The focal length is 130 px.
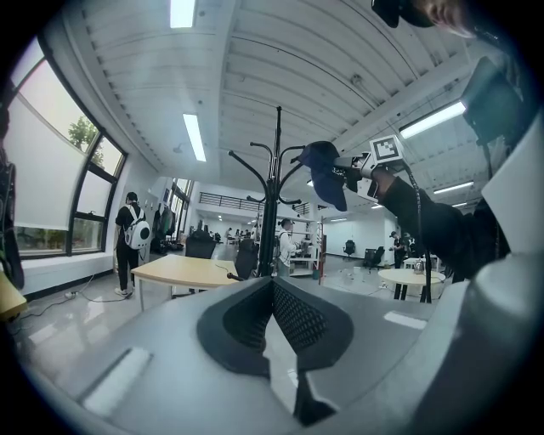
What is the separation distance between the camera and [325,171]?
34.5cm

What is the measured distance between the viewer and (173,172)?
317.0cm

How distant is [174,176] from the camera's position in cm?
320.1

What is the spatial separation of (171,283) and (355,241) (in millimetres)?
6332

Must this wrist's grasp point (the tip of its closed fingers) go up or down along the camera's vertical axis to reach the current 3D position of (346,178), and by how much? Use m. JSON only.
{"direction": "up", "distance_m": 0.162}

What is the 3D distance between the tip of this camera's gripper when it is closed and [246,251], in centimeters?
162.3

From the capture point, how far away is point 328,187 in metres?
0.33

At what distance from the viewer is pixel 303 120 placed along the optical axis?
1595 mm

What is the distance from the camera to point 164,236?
3.30 meters

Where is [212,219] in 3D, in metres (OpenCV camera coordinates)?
(-2.740, 0.164, 5.585)

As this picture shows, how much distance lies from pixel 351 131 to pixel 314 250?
3.48 metres

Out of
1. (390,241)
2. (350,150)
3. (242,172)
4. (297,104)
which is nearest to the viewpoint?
(297,104)

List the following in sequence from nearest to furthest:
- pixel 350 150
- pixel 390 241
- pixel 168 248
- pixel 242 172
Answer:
pixel 350 150
pixel 242 172
pixel 168 248
pixel 390 241

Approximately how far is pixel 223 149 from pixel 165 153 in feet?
5.31

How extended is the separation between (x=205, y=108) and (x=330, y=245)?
21.585 ft

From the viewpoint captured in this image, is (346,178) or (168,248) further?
(168,248)

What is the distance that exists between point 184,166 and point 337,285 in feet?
17.61

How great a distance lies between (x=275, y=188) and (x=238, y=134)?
209.0 centimetres

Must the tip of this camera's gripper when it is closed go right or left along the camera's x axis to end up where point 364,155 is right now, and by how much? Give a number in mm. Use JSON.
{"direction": "right", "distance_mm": 214}

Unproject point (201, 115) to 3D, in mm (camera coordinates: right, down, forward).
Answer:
(-1086, -1558, 1521)

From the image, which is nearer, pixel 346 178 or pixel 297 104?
pixel 346 178

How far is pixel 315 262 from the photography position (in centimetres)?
394.8

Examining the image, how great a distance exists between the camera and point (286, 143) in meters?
2.15

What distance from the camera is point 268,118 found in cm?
163.3

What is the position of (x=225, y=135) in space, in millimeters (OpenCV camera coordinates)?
(-828, -1456, 2017)

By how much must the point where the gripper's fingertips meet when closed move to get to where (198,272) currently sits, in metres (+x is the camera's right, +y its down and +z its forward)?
(-0.756, 0.524, 1.038)

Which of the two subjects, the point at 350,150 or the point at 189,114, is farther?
the point at 350,150
